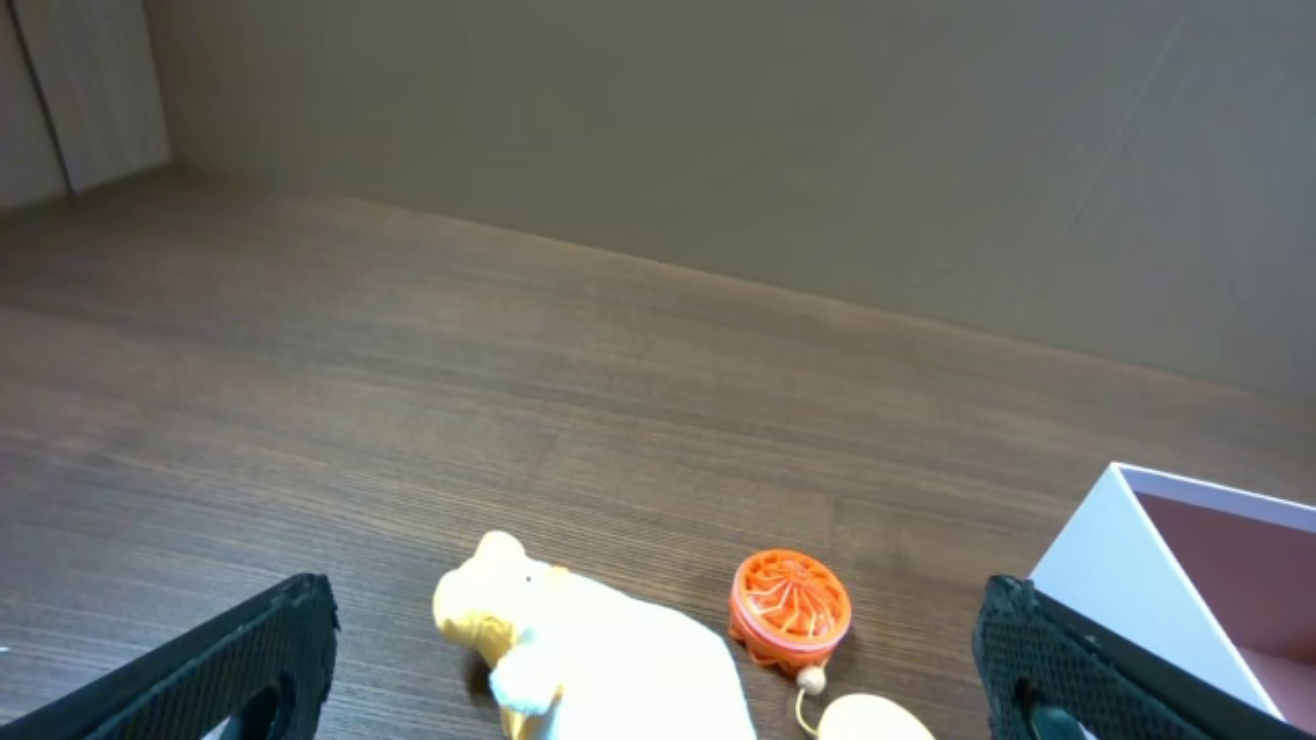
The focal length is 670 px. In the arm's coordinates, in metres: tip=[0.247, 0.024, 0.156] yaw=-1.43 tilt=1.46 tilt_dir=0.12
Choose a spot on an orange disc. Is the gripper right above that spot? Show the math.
Orange disc: at (792, 605)
Going straight down, the gripper lands: below the picture
Gap right in the picture ~ 0.084 m
Gap up in the picture ~ 0.124 m
Picture right, in the arm's axes = (cos(yaw), sin(yaw)) = (cos(-1.43), sin(-1.43)) = (0.140, -0.990)
Picture up, in the arm's axes = (-sin(yaw), cos(yaw)) = (0.990, 0.140)
Move = gap right * picture right + gap up * picture up = 0.084 * (0.140, -0.990) + 0.124 * (0.990, 0.140) = (0.135, -0.066) m
Target = tip + move = (0.247, 0.024) + (0.135, -0.066) = (0.382, -0.042) m
Length of the move = sqrt(0.135**2 + (-0.066)**2) = 0.150 m
Lined up (within 0.02 m)? 0.150 >= 0.02, so no
